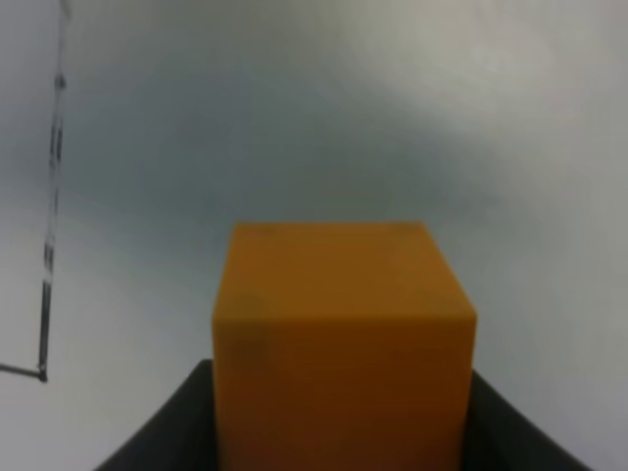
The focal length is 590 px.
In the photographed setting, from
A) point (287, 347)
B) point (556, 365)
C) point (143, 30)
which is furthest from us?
point (556, 365)

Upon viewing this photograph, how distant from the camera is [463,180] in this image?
0.557 ft

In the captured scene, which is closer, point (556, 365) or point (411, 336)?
point (411, 336)

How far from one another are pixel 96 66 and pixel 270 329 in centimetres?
11.1

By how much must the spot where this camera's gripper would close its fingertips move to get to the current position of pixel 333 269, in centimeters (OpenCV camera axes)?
(-0.1, -2.5, -2.6)

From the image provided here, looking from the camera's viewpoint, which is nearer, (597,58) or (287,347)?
(287,347)

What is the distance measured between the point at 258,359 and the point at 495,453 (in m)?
0.034

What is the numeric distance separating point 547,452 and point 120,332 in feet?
0.486

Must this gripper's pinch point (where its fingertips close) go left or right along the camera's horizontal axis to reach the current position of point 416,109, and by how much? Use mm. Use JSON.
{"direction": "right", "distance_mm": 23}

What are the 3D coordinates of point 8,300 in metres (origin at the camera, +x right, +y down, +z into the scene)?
(-0.098, 0.019, 0.189)

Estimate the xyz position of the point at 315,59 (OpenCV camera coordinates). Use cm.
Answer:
(-0.1, -4.8, 15.8)

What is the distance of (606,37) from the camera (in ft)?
0.505

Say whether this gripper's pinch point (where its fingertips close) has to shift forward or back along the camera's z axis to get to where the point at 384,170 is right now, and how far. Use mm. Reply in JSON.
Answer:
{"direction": "forward", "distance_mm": 45}

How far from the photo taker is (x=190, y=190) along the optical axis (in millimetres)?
173

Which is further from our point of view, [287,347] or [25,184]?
[25,184]

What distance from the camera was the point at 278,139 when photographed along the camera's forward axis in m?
0.166

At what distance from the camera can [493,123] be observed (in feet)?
0.536

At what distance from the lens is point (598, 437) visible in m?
0.204

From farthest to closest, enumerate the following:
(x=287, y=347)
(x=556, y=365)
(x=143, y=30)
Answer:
(x=556, y=365) → (x=143, y=30) → (x=287, y=347)

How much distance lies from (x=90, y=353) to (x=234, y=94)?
3.87 inches

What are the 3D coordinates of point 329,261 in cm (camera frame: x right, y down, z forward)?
(0.2, 0.4, 10.1)

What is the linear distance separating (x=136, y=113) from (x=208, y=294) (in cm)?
5.8

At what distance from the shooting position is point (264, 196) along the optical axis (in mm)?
173

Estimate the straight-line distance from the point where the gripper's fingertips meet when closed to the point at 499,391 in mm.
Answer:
95

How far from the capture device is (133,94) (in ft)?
0.534

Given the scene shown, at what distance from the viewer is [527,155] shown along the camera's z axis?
16.7 cm

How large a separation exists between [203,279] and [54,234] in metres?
0.046
